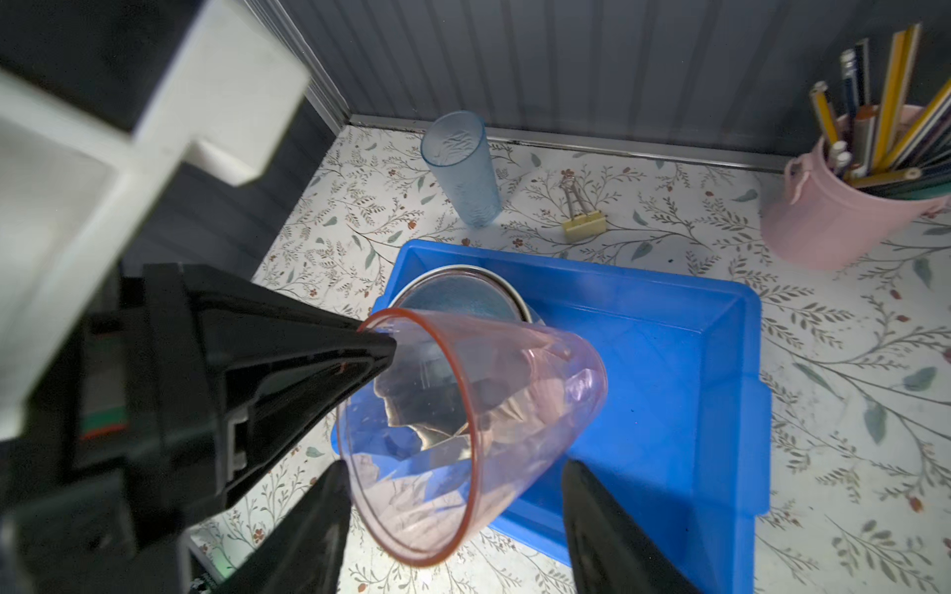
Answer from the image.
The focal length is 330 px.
To be in line with the translucent pink tumbler at <490, 438>, the fingertips should slide 0.01 m right.
With respect to the fingers, the bright-blue plastic bin at <675, 444> is located on the right.
The alignment correction needed for the blue tumbler at <453, 149> in the gripper's frame is 0.00 m left and 0.04 m up.
Counting only the direction the gripper points, the bright-blue plastic bin at <675, 444> is ahead of the jaw tips by 0.17 m.
The forward offset of the blue tumbler at <453, 149> from the gripper's fingertips along the tool axis is 0.44 m.
